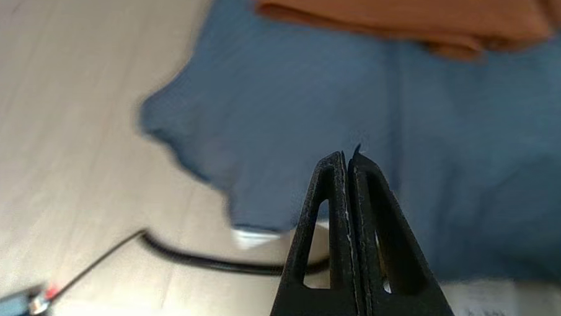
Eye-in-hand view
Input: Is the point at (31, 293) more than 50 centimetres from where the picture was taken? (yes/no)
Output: Yes
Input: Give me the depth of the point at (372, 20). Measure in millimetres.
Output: Close to 317 millimetres.
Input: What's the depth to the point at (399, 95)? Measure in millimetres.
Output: It's about 321 millimetres away.
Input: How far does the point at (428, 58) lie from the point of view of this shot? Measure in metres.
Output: It's about 0.32 metres away.
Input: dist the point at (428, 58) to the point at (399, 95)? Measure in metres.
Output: Close to 0.04 metres.
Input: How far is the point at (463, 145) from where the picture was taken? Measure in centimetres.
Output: Approximately 34 centimetres.
